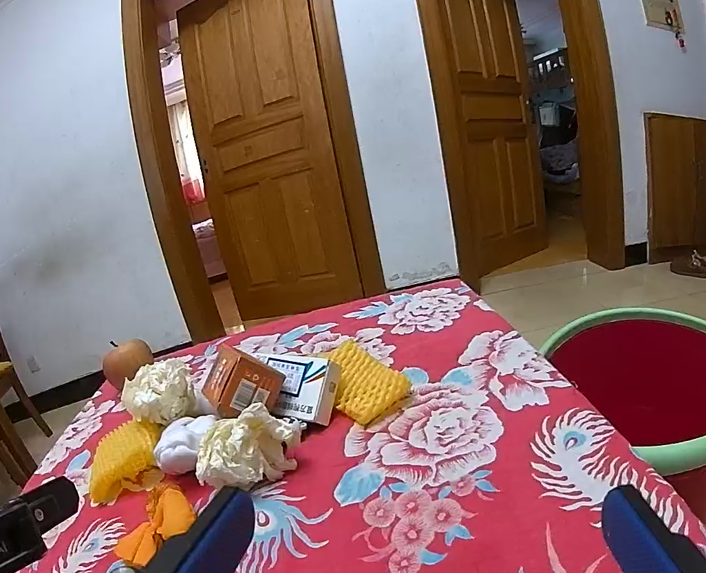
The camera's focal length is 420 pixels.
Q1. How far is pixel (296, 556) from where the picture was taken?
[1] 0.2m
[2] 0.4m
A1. 1

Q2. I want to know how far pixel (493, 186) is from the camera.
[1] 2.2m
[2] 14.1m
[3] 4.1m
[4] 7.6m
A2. 1

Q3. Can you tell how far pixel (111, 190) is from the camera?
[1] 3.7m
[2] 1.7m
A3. 2

